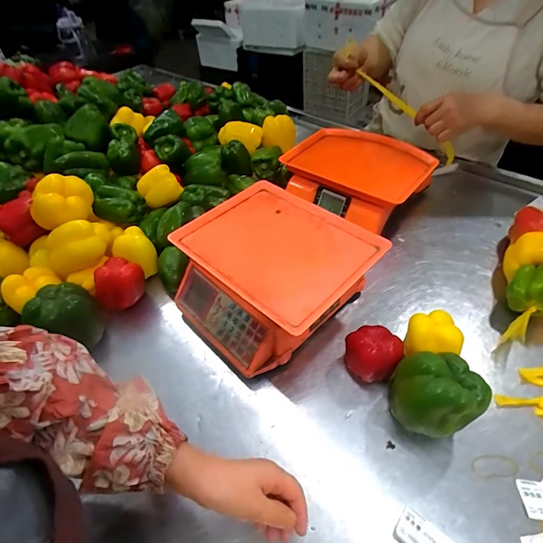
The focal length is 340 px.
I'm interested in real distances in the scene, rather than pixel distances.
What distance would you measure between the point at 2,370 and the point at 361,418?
0.42m

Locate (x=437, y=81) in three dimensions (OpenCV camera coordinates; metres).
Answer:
(0.367, -0.421, 0.753)

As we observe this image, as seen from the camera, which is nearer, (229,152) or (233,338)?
(233,338)

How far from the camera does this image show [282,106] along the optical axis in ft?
3.50

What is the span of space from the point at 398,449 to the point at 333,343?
0.577ft

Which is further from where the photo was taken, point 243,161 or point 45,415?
point 243,161

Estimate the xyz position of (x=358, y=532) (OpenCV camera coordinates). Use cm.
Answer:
(10.1, 30.4, 39.6)

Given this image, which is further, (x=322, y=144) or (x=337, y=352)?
(x=322, y=144)

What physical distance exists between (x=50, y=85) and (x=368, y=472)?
1362mm

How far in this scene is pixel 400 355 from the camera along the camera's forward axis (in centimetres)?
47.7

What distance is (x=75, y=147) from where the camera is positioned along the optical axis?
789 mm

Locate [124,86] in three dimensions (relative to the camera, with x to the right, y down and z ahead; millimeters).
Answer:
(-440, -551, 1016)

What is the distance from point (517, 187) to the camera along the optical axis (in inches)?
31.40

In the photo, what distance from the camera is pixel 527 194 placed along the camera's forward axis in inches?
30.66

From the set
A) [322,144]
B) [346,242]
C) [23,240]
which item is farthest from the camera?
[322,144]

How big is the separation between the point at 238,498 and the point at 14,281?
0.52 m

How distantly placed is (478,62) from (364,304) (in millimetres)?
561

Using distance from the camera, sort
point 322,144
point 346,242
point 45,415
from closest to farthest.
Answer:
point 45,415 < point 346,242 < point 322,144

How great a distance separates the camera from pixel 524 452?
0.44 m

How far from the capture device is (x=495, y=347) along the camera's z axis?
0.55 meters

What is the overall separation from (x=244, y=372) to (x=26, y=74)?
117.0cm

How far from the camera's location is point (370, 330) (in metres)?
0.51

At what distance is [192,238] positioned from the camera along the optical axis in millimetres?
586
